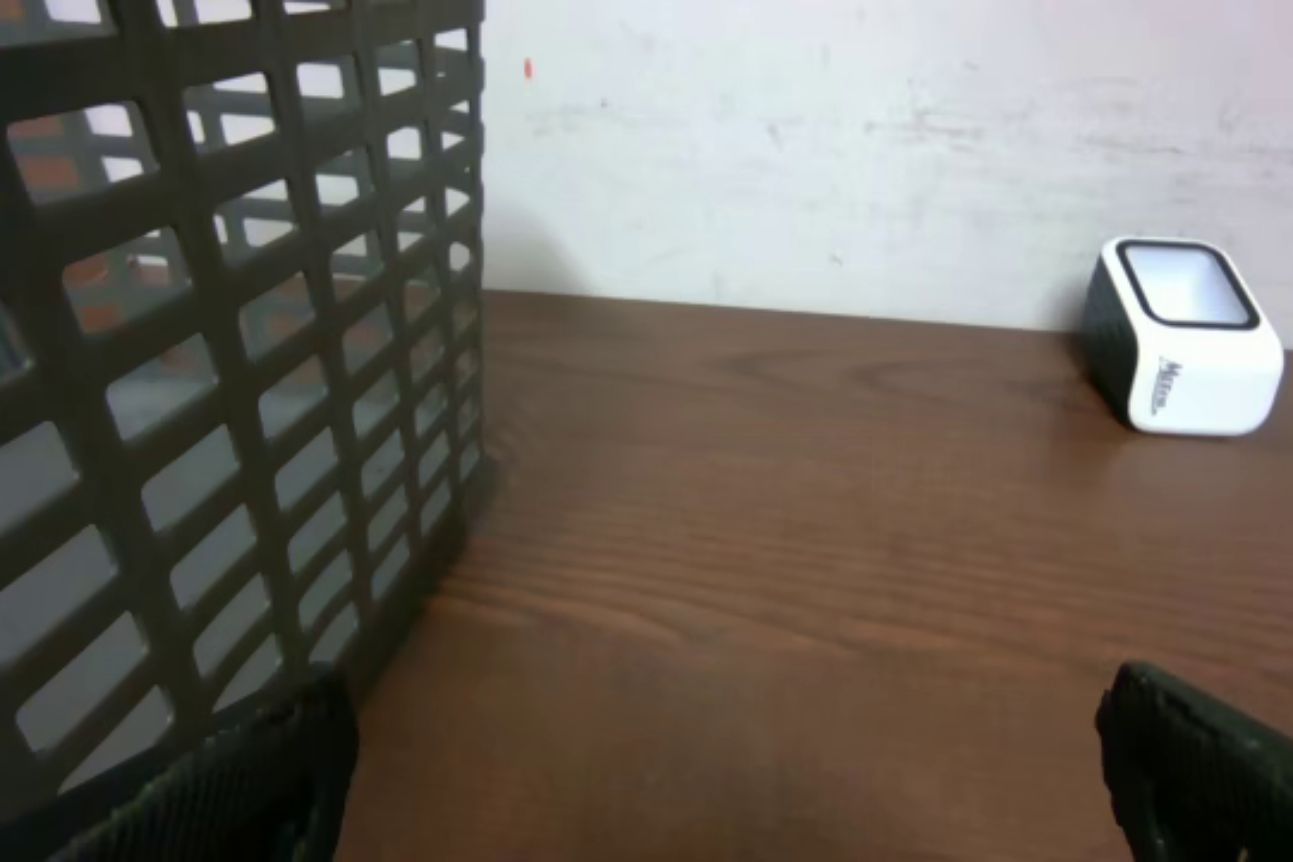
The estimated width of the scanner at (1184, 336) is 11.8 centimeters.
